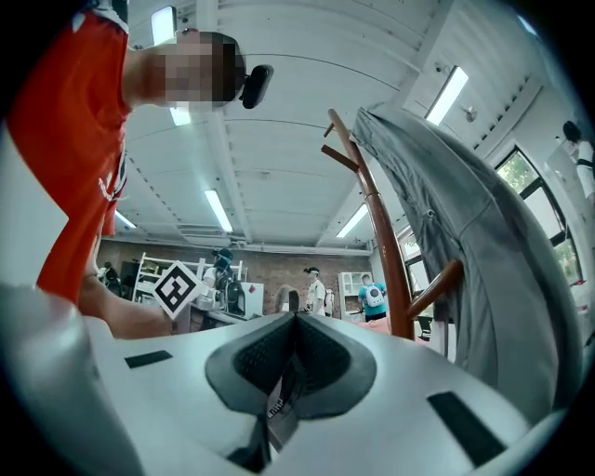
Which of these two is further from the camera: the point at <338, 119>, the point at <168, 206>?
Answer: I think the point at <168, 206>.
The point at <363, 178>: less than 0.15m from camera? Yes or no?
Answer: No
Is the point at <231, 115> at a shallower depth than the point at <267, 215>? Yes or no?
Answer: Yes
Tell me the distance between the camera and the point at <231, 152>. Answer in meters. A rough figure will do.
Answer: Roughly 1.7m from the viewpoint.
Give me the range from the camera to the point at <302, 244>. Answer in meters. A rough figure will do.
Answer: Maybe 4.2m.
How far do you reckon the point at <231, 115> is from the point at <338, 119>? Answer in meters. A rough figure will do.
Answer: It comes to 1.6m.
